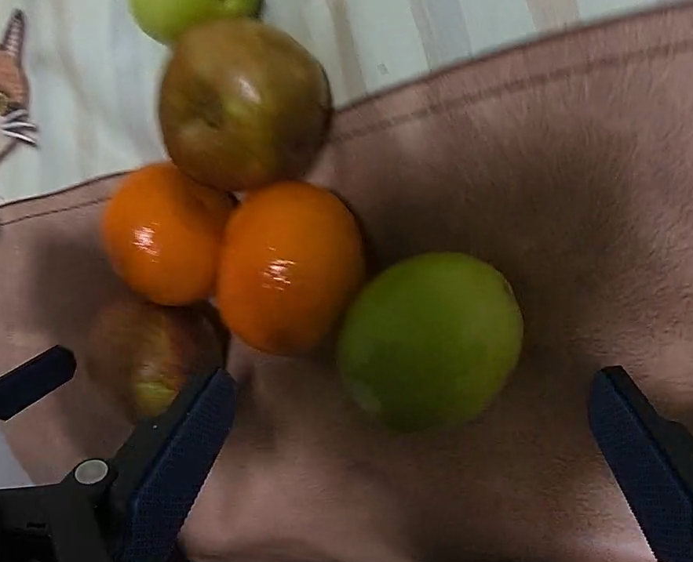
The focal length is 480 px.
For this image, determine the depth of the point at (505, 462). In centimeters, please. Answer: 16.4cm.
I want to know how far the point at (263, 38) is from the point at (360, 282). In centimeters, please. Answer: 9.1cm.
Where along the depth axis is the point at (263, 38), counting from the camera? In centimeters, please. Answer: 14.8cm.
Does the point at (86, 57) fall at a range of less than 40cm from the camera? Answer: Yes.
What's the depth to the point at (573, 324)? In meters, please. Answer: 0.136m.
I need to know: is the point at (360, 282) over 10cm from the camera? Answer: Yes.
